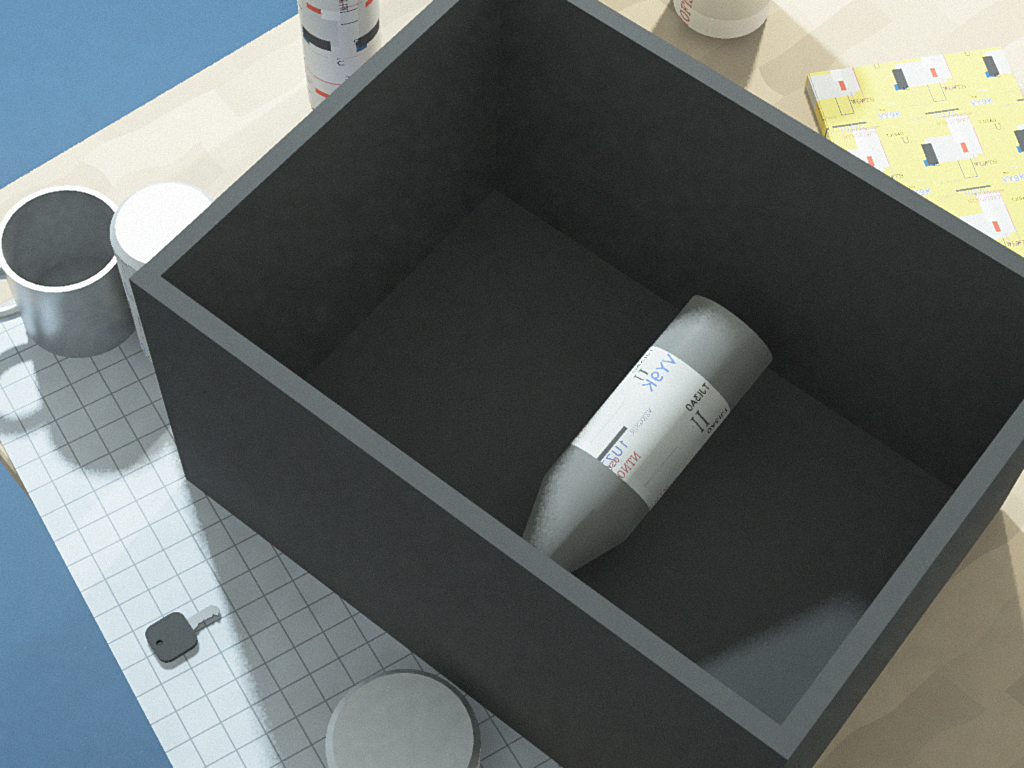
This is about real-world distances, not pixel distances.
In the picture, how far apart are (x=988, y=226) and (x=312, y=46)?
46.3 centimetres

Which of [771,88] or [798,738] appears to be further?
[771,88]

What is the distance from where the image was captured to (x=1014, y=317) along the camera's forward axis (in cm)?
94.6

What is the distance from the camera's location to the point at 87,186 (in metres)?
1.205

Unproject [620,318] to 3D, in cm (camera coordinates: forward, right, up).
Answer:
(115.7, 7.0, 4.2)

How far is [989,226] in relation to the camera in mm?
1194

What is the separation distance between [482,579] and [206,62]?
136.7 cm

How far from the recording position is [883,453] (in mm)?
1112

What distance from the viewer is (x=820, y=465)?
1107 millimetres

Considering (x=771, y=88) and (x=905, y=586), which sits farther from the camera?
(x=771, y=88)

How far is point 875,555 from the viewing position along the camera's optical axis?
107.7 centimetres

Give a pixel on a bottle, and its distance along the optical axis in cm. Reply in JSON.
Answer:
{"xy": [645, 434], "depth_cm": 102.0}

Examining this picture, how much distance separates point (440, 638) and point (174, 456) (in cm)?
22.4

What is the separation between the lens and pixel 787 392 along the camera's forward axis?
1.133 m

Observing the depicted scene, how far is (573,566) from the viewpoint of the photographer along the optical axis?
1028mm

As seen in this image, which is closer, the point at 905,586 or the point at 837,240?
the point at 905,586

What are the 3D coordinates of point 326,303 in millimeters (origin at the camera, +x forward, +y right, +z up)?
(1089, -113, 49)

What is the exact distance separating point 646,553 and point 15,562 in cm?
91.6
